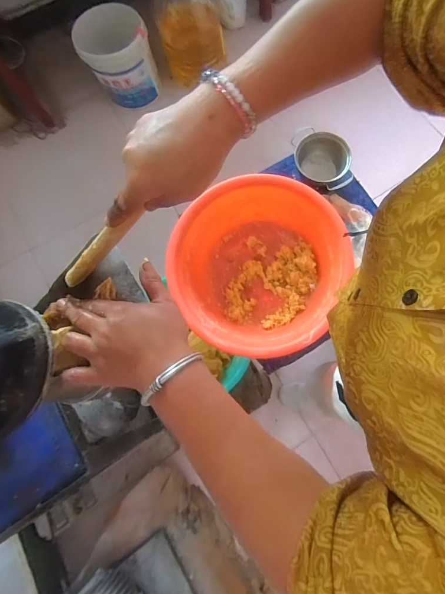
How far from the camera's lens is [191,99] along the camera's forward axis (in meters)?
0.269

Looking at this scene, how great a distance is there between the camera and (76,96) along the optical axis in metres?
1.774

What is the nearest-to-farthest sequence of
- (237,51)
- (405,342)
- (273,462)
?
1. (405,342)
2. (273,462)
3. (237,51)

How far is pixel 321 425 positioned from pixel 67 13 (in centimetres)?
232.7

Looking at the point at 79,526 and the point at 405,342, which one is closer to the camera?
the point at 405,342

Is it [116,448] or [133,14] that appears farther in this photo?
[133,14]

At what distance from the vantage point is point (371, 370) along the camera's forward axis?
26.9 cm

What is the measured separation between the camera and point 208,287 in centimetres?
95.9

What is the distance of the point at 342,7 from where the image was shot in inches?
9.96

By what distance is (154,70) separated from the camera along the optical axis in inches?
58.20

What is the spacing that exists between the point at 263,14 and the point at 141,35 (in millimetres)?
958

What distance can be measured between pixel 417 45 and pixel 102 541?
4.822 ft

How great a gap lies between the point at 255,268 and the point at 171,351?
61.5cm

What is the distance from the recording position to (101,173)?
175.4 cm

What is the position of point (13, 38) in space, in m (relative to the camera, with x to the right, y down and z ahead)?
(-0.989, -1.244, 1.581)

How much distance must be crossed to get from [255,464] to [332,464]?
1.078m

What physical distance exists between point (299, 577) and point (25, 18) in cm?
234.7

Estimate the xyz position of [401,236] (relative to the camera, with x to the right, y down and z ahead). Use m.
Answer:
(0.145, -0.051, 0.263)

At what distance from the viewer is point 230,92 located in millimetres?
253

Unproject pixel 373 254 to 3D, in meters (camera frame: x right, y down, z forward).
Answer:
(0.138, -0.042, 0.301)

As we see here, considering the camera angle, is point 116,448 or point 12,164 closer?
point 116,448

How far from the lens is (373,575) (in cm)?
25.2

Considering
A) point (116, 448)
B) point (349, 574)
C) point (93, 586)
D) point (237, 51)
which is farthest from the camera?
point (237, 51)
